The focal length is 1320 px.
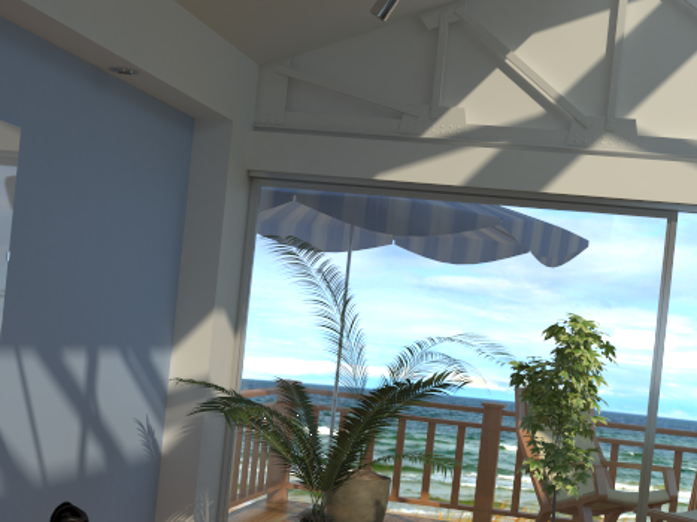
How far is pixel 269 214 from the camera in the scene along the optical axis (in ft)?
23.0

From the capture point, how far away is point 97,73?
5.48 meters

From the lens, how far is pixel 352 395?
22.5ft

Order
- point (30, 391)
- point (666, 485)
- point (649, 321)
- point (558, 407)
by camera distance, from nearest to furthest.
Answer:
1. point (30, 391)
2. point (558, 407)
3. point (649, 321)
4. point (666, 485)

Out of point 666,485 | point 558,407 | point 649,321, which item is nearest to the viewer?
point 558,407

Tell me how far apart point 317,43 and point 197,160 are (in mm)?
882

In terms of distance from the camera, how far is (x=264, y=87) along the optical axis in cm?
697

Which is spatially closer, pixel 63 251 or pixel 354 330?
pixel 63 251

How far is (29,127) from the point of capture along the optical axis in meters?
4.91

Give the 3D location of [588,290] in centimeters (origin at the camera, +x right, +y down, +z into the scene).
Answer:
(120, 15, 663)

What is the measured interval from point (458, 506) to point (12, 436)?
2.58 meters

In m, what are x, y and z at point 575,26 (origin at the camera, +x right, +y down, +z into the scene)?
(1.14, -1.18, 6.71)

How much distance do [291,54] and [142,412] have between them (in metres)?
2.03

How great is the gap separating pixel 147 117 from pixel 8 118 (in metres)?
1.34

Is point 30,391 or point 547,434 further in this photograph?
point 547,434

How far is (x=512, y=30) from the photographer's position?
6773 millimetres

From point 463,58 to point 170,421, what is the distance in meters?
2.36

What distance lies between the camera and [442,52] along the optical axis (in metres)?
6.78

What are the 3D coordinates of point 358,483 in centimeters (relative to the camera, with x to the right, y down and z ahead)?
(5, 116, 681)

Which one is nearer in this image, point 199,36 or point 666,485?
point 199,36

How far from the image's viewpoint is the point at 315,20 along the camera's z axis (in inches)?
255

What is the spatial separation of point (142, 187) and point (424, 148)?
1500mm

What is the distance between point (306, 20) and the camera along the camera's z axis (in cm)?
645
